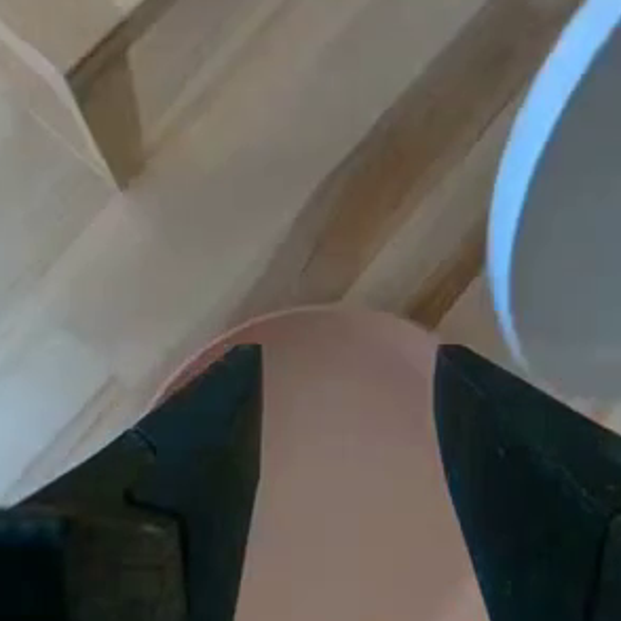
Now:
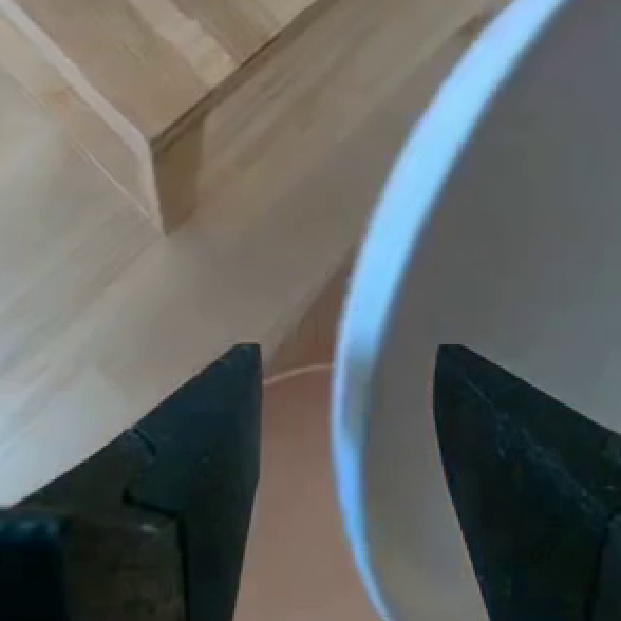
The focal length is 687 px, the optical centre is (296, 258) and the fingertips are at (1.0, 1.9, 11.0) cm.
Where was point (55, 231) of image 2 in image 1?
[9, 196]
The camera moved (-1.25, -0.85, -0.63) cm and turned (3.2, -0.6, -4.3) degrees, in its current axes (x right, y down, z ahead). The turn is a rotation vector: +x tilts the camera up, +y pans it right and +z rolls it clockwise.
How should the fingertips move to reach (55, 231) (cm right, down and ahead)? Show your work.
Same point in image 1: (9, 196)
Lens distortion: small
With the camera's turn undone = (9, 196) rotated by (-3.2, 0.6, 4.3) degrees = (23, 214)
Parallax in x = 23 - 55 = -32 px
Pixels from centre = 23 - 296 = -273 px
Depth = (focal length × move right - pixels from centre × move ahead) / parallax = (687 × (-1.25) - (-273) × (-0.63)) / (-32) = (-858.75 - 171.99) / (-32) = -1030.74 / (-32) = 32.2 cm
Right of the camera = (x - centre x) × depth / focal length = (55 - 296) × 32.2 / 687 = -11.3 cm
Down from the camera = (y - centre y) × depth / focal length = (231 - 258) × 32.2 / 687 = -1.3 cm
Offset = (right, down, depth) - fingertips = (-11.3, -1.3, 32.2) - (1.0, 1.9, 11.0) = (-12.3, -3.2, 21.2) cm
Between the fingers? no
